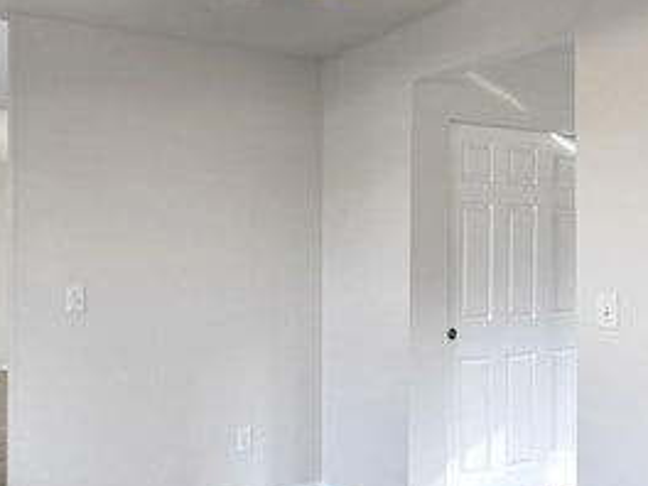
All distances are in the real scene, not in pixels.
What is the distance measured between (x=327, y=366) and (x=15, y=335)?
171 centimetres

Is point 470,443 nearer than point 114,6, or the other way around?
point 114,6

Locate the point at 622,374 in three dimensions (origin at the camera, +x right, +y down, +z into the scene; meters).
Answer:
(0.98, 0.45, 2.52)

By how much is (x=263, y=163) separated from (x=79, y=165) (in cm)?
102

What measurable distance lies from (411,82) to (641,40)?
1072 millimetres

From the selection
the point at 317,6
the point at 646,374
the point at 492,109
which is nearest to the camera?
the point at 646,374

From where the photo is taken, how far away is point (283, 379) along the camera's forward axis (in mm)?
3723

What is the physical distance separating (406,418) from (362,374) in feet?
1.18

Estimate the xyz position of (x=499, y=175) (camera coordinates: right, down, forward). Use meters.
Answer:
(0.86, -0.34, 3.70)

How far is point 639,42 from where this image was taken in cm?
248

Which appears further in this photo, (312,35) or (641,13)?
(312,35)

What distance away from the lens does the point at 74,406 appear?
3.02 meters

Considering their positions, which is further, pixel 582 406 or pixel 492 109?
pixel 492 109

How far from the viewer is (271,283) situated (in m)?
3.68

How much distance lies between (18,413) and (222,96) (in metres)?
1.86

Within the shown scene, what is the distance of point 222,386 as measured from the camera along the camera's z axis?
350 cm

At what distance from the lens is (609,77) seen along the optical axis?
8.40 feet

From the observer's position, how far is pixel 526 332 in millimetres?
3831

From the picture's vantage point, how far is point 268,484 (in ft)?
12.0

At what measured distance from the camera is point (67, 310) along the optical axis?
3.00m

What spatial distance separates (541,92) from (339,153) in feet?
3.50

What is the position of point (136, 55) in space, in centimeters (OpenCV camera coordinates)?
(-93, -91, 321)

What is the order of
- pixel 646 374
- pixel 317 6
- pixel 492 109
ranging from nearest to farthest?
pixel 646 374
pixel 317 6
pixel 492 109
